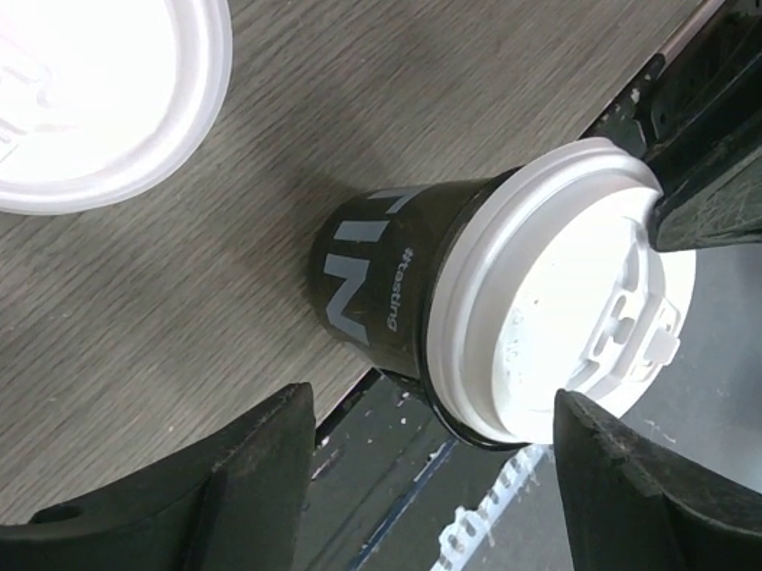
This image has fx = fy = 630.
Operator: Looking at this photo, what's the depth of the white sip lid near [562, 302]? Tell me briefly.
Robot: Looks like 16.0 centimetres.
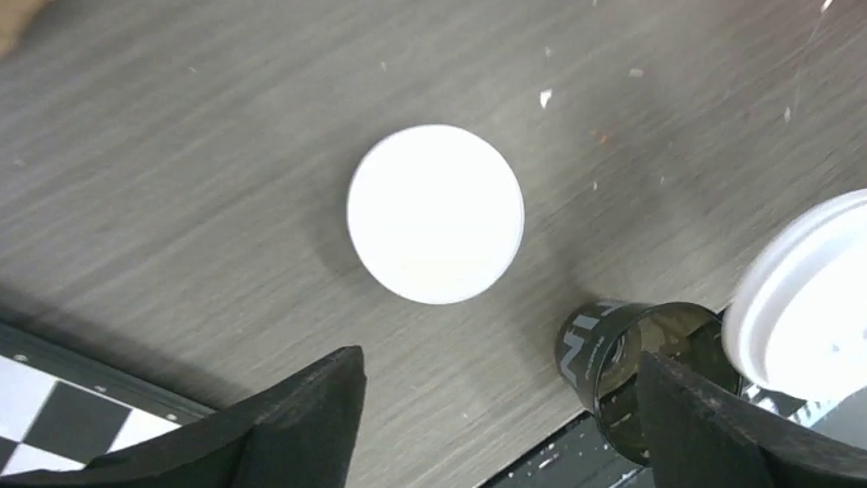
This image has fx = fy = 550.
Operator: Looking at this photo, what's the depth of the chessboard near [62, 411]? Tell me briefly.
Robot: Looks like 26.7 centimetres.
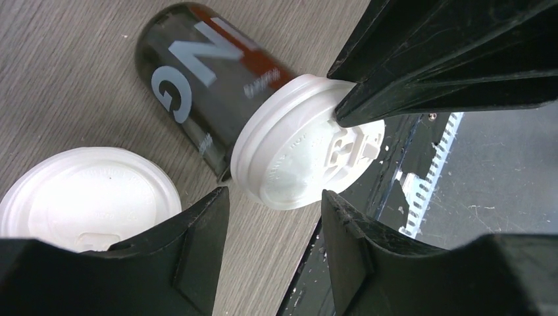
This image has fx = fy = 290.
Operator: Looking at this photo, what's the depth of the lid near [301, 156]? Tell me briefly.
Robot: Looks like 13.6 centimetres.
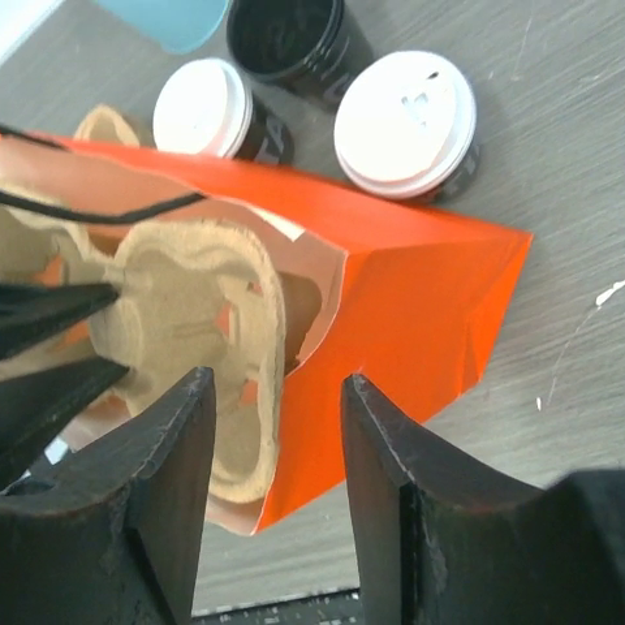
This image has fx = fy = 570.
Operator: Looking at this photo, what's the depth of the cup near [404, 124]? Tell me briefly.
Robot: Looks like 34.1 centimetres.
